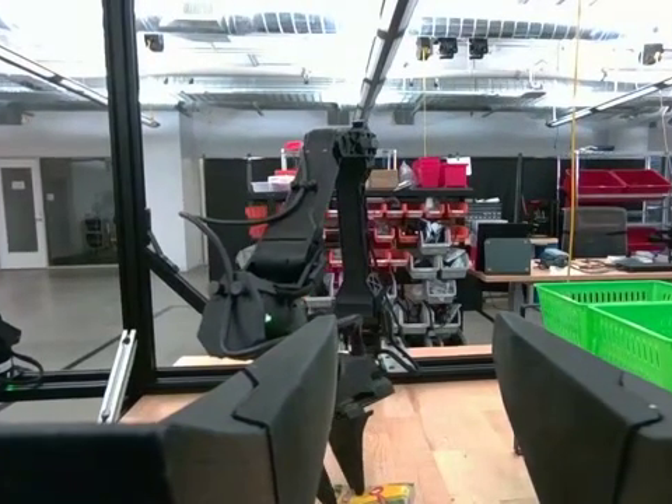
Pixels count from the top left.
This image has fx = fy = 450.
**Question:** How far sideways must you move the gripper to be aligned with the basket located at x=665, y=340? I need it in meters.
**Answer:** 0.190 m right

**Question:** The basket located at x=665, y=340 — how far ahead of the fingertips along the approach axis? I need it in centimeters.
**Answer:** approximately 17.1 cm

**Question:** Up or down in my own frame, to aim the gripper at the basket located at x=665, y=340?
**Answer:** down

